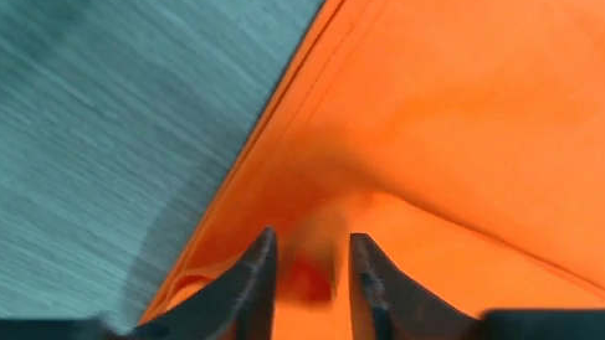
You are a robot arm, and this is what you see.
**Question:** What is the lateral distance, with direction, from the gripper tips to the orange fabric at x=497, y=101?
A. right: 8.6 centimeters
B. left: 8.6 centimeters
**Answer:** A.

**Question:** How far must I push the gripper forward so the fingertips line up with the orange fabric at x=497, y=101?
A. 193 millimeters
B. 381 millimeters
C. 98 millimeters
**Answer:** C.

